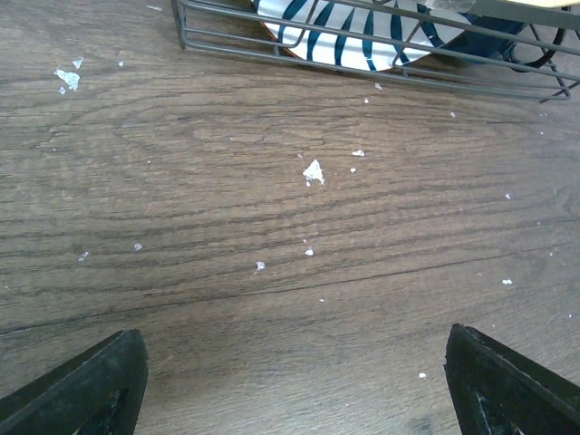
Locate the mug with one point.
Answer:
[494, 38]

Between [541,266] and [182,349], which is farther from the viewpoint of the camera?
[541,266]

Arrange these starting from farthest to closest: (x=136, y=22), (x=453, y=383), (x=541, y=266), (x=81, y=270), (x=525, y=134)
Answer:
(x=525, y=134)
(x=541, y=266)
(x=136, y=22)
(x=81, y=270)
(x=453, y=383)

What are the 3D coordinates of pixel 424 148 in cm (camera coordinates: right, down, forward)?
(10.7, -5.9, 29.0)

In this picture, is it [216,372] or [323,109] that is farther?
[323,109]

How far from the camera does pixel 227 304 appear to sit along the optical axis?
0.196 m

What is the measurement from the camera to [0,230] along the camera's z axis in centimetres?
17.5

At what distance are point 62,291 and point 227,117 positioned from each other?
14.3 cm

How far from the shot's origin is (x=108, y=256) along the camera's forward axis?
0.611 ft

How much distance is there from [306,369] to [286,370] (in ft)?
0.038

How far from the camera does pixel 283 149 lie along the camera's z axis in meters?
0.246

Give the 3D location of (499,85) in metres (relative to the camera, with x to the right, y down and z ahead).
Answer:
(0.210, -0.137, 0.357)

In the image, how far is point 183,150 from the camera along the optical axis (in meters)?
0.222

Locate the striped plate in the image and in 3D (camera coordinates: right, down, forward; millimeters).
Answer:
(344, 41), at (39, -137, 270)

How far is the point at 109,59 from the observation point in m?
0.229

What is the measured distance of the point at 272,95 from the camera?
260mm

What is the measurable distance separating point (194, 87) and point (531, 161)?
1.002 feet

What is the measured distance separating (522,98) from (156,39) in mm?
352

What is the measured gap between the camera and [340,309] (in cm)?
21.6
